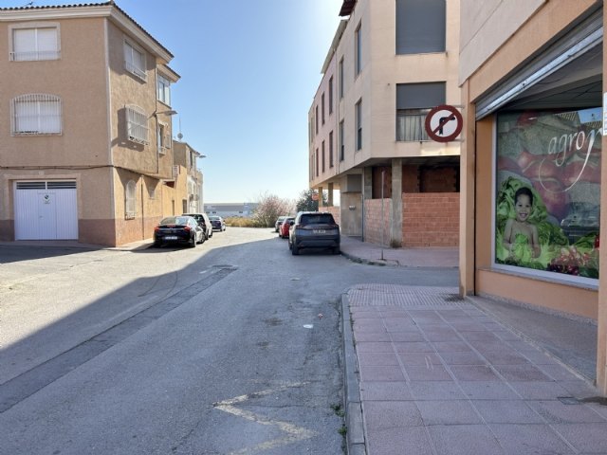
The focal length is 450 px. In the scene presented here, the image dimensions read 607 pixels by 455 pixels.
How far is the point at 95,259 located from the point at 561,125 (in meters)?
14.0

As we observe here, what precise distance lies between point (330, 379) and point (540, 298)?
367 centimetres

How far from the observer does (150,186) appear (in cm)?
2436

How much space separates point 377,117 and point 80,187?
1264 cm

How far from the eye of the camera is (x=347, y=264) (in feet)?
45.8

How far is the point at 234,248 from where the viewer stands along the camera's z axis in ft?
66.4

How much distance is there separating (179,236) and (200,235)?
3332 millimetres

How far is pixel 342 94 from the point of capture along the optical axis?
24.3 m

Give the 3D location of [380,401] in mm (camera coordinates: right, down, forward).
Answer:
(652, 1469, 3789)

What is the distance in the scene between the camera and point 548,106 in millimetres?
6887

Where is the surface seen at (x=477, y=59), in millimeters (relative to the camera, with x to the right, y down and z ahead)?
(2794, -2702, 7207)

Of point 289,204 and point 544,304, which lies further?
point 289,204

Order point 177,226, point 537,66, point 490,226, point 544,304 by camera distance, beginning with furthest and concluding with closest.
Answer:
point 177,226
point 490,226
point 544,304
point 537,66

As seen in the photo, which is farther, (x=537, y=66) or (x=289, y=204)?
(x=289, y=204)

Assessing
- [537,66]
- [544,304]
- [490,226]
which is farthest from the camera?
[490,226]

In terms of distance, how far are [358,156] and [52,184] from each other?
13215 millimetres

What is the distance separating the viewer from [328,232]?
1683cm

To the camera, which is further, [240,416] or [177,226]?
[177,226]

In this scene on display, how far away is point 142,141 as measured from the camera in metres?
21.7

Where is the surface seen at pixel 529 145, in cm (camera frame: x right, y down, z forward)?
(360, -130, 714)

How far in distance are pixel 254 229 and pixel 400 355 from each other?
39258 mm

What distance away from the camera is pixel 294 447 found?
130 inches

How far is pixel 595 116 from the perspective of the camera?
244 inches
